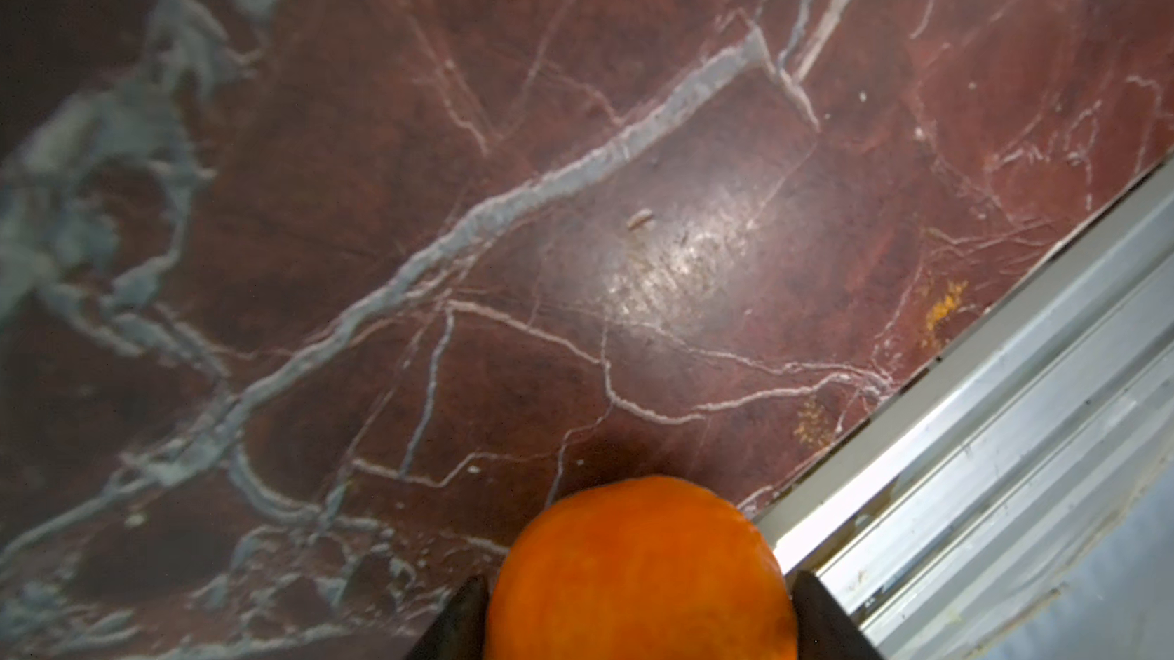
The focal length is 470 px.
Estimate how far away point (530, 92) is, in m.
0.082
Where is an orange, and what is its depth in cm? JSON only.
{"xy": [637, 616], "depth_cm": 7.3}
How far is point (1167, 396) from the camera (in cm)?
15.7
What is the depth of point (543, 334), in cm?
9.4
